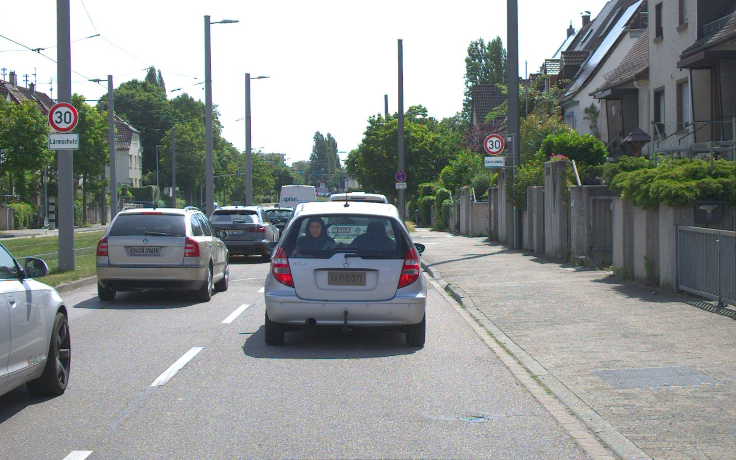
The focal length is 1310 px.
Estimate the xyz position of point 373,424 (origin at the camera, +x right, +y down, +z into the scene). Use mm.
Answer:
(57, 1389, 9236)

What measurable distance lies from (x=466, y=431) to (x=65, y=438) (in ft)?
8.79

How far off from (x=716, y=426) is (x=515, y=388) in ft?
7.70

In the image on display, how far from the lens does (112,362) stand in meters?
12.7

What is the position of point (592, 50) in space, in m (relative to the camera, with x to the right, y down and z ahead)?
(11.08, -8.48, 64.27)

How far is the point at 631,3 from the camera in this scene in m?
66.2

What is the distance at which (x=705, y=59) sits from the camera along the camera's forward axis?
32.5 metres

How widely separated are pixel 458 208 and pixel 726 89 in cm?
3555

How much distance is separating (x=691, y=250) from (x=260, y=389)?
34.5 feet

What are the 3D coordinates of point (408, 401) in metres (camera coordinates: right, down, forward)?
(0.34, 1.39, 10.47)

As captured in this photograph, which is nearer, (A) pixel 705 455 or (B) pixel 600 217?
(A) pixel 705 455

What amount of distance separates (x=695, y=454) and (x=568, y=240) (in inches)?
955

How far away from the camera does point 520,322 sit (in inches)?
673

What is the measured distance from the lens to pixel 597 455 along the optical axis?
816 centimetres

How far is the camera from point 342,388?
1105cm

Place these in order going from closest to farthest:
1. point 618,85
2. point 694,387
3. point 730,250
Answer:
1. point 694,387
2. point 730,250
3. point 618,85

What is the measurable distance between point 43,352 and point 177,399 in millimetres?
1203

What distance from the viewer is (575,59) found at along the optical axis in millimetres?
63886

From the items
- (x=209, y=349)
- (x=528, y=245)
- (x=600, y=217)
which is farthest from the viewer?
(x=528, y=245)

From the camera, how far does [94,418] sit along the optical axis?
9.43 metres

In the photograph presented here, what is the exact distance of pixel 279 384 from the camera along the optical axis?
11.2m

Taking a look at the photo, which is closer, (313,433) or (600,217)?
(313,433)
